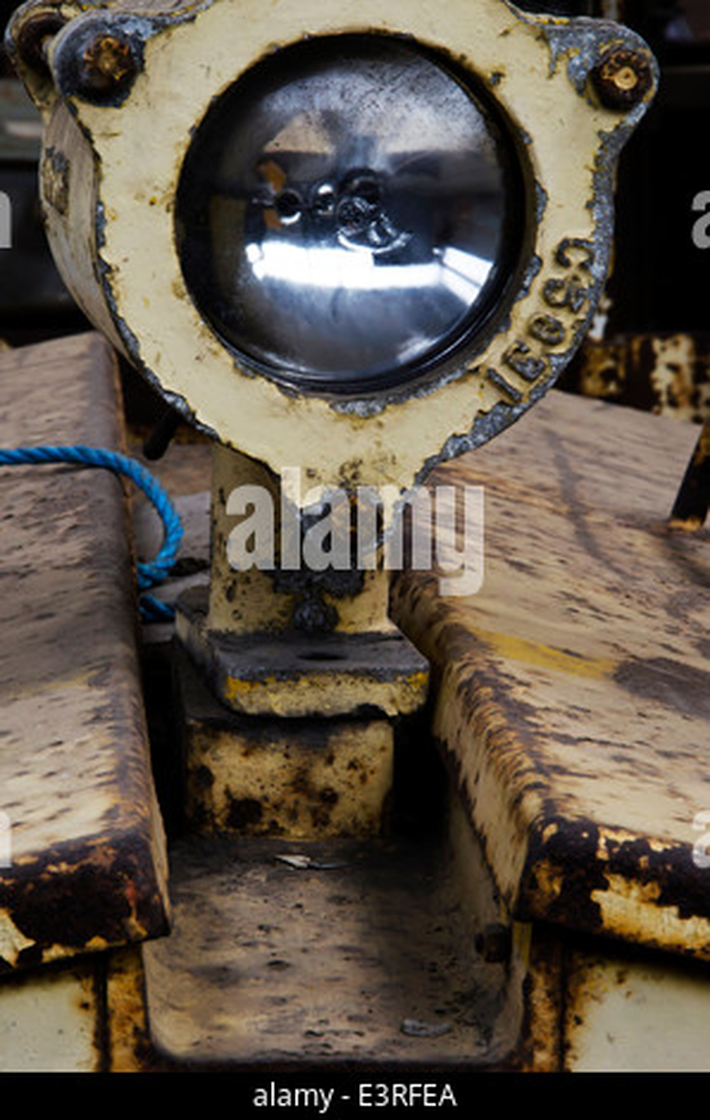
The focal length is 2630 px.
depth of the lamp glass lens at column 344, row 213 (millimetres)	1070
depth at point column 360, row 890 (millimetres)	1093
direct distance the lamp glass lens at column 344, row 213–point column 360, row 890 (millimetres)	279
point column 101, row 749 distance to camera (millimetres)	1006
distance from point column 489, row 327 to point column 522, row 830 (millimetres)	227
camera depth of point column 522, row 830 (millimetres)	961
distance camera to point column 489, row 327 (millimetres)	1078
